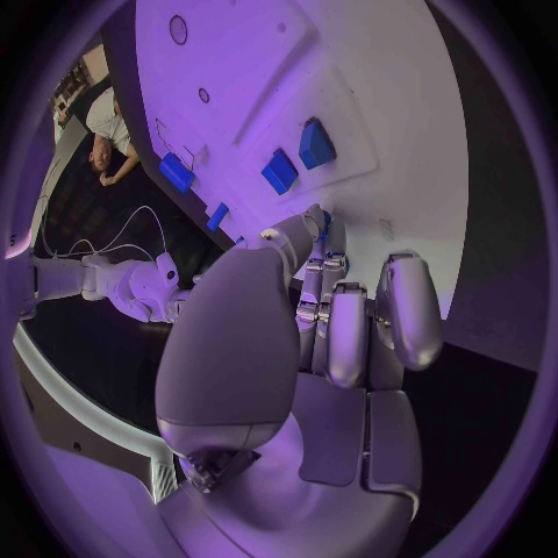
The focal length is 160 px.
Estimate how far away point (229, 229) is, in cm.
31.9
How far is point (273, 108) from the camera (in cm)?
8.1
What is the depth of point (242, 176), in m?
0.17
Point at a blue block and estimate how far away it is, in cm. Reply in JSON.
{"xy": [279, 171], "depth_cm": 10.2}
